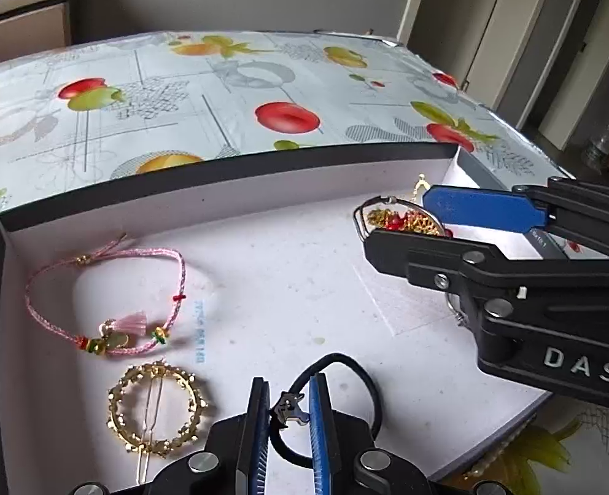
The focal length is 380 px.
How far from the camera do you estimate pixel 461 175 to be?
10.06 inches

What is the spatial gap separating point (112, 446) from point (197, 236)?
0.115 metres

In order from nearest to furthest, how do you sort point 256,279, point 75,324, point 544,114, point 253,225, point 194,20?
point 75,324 < point 256,279 < point 253,225 < point 194,20 < point 544,114

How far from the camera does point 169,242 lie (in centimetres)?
19.0

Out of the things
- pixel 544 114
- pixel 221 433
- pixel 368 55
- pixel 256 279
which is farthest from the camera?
pixel 544 114

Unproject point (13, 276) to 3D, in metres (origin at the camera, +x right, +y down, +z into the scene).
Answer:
(-0.139, 0.009, 0.142)

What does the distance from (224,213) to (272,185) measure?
3.1 cm

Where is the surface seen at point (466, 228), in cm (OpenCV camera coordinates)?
(11.2, -1.5, 24.6)

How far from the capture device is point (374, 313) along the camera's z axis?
183mm

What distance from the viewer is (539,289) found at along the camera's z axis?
0.091 meters

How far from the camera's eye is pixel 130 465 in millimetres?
113

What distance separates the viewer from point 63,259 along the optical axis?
16.8 cm

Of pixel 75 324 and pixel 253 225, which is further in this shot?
pixel 253 225

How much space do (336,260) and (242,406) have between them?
9.4 cm

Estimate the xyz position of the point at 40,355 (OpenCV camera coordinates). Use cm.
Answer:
(-11.8, 4.4, 13.3)

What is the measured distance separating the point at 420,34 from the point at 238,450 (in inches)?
88.02

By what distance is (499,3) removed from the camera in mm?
1704

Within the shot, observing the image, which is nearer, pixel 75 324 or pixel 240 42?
pixel 75 324

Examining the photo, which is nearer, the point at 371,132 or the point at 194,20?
the point at 371,132

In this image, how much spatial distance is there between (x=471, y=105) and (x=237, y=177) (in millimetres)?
399

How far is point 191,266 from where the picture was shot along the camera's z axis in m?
0.182

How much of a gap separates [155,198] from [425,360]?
0.156 meters

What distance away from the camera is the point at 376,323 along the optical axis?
0.179 meters
